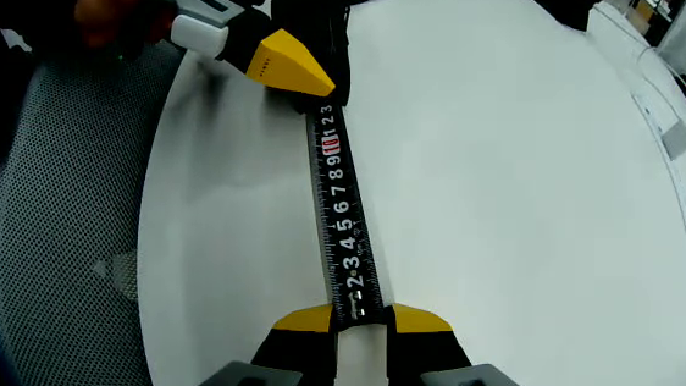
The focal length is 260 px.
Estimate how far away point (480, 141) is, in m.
0.166
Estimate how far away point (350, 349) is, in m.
0.117
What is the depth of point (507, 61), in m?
0.201
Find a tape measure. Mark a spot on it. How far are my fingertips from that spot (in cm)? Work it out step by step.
Where the fingertips would meet: pixel (369, 294), depth ≈ 12.5 cm
Tape measure: pixel (344, 242), depth ≈ 11.7 cm
Forward = object depth - fingertip depth = 11.7 - 12.5 = -0.8 cm
Right of the fingertips ≈ -1.2 cm
Down from the fingertips ≈ -3.1 cm
Total distance = √(forward² + right² + down²) = √((-0.8)² + (-1.2)² + (-3.1)²) = 3.4 cm
